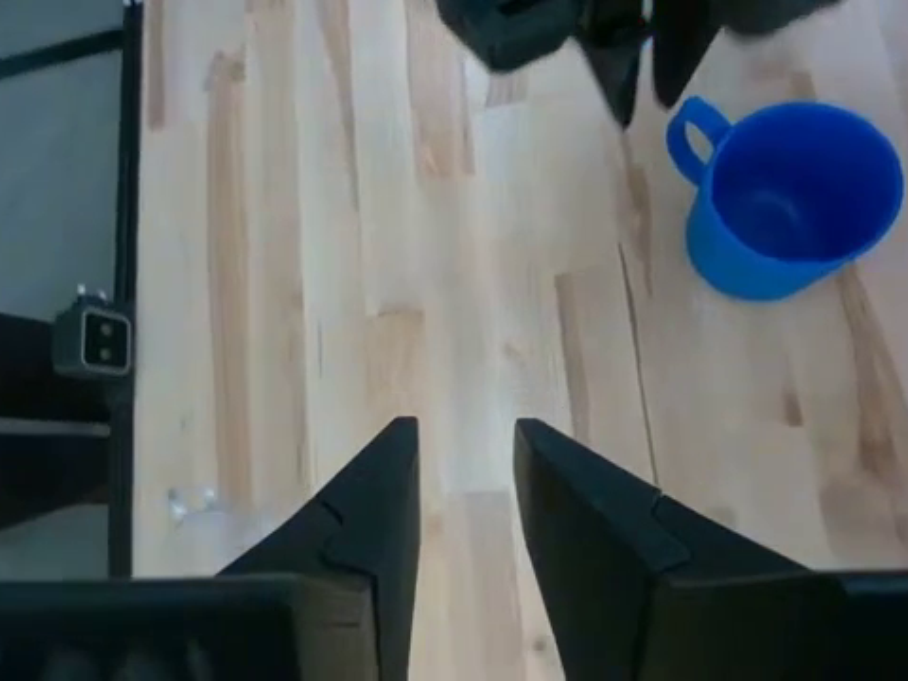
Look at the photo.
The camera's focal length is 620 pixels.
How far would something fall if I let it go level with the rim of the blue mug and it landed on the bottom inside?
approx. 0.090 m
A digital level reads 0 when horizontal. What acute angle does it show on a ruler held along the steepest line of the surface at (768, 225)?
approx. 4°
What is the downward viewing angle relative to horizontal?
approx. 76°
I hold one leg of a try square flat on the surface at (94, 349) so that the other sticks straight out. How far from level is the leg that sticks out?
approx. 12°
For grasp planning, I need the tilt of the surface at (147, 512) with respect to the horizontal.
approx. 0°
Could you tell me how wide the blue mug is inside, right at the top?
approx. 0.081 m
